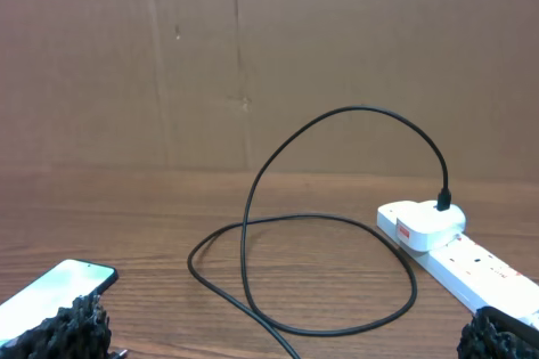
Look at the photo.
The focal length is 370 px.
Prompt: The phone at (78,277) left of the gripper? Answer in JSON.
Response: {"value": true}

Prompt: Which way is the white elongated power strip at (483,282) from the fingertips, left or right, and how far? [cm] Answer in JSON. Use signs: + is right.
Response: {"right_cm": 17.0}

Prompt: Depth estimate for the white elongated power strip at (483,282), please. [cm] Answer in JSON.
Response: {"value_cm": 33.3}

